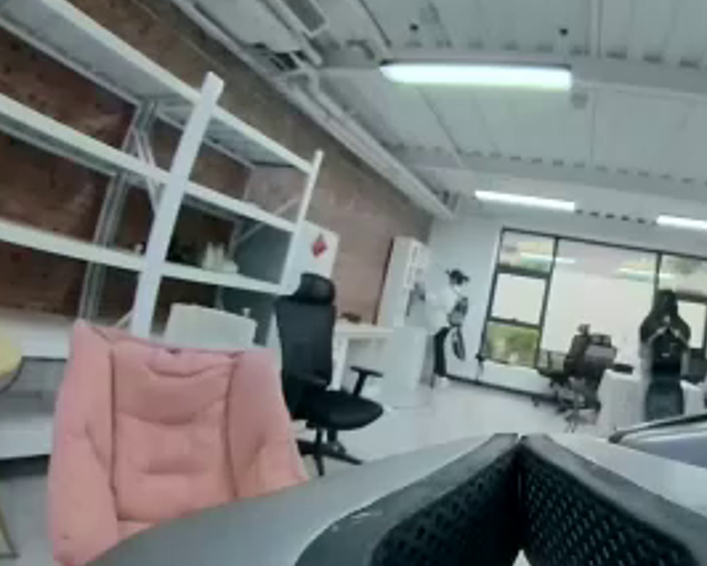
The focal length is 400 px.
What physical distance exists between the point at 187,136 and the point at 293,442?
160.0cm

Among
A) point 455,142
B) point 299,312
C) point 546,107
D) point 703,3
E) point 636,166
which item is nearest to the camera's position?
point 703,3

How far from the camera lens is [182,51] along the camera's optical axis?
2.55 metres

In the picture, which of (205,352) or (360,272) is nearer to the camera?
(205,352)

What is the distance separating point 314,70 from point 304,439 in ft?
8.70

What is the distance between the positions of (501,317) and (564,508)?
5.63 m

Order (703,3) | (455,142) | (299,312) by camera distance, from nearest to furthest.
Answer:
(703,3)
(299,312)
(455,142)

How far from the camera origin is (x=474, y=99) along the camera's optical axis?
10.478 feet

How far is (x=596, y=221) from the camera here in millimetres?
4832

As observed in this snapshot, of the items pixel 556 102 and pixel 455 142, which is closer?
pixel 556 102

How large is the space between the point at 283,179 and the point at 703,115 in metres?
3.59

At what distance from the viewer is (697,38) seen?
1448 mm

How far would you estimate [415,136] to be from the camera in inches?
175.37

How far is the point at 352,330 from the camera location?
3977mm

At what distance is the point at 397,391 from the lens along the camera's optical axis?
16.050 feet

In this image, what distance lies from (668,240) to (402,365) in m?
3.99

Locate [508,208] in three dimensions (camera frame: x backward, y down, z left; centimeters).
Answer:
(-538.1, -106.5, -216.7)

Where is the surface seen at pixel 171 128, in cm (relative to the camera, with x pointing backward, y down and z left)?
(-267.1, -97.0, 125.3)

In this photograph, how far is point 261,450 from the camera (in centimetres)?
123.9

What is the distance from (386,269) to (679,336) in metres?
3.77

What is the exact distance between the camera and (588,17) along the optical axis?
5.697ft

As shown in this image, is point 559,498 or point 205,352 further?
point 205,352

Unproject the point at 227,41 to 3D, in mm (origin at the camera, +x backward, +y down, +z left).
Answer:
(-2678, -1632, 984)
